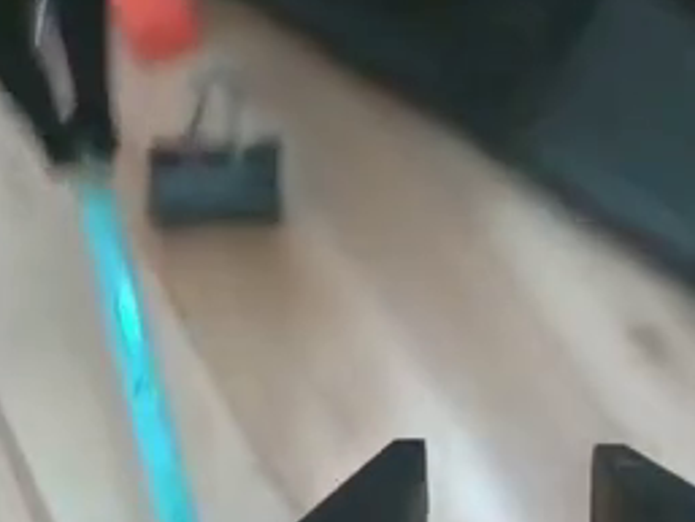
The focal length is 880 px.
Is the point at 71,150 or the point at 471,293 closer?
the point at 71,150

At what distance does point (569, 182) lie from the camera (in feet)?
0.795

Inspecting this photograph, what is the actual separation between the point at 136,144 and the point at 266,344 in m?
0.069

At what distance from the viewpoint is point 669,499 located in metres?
0.083

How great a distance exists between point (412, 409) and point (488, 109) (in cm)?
9.3

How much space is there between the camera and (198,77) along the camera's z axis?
25.7cm

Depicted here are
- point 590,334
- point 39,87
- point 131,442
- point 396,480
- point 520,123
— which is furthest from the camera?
point 520,123

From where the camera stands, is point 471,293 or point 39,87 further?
point 471,293

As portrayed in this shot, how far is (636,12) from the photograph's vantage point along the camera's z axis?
0.281 metres

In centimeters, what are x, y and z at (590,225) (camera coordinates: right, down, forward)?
(6.8, -1.0, 23.9)

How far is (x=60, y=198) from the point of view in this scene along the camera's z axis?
0.765 ft

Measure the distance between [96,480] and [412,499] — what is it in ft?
0.420

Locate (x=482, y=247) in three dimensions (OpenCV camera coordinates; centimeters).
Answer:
(3.6, -0.3, 23.3)

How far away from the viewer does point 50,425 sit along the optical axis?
20.1cm

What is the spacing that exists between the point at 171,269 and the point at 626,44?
0.515 ft

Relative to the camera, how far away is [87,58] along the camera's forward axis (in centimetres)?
17.8

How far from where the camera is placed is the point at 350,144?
0.248m

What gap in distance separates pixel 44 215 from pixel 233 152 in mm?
50

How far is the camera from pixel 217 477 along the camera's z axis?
197 mm

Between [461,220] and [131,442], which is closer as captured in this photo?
[131,442]

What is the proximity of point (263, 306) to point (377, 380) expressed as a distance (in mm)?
34

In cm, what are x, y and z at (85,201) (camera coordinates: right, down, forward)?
(-6.3, -1.4, 21.9)

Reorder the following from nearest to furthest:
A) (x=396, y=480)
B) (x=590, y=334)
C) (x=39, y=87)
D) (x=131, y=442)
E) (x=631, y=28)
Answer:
(x=396, y=480), (x=39, y=87), (x=131, y=442), (x=590, y=334), (x=631, y=28)
